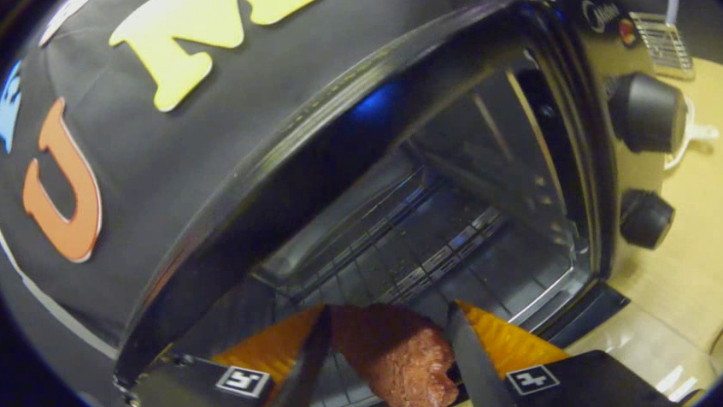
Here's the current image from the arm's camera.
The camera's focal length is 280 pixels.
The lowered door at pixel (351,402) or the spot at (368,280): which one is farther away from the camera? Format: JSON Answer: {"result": "spot at (368,280)"}
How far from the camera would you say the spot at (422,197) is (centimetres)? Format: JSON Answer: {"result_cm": 26.0}
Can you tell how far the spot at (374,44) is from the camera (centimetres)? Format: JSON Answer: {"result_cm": 37.5}
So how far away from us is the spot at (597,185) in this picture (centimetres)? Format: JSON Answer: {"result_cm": 7.3}
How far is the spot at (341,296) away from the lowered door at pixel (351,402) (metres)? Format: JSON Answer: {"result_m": 0.118}
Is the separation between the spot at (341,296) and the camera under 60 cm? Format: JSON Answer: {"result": true}
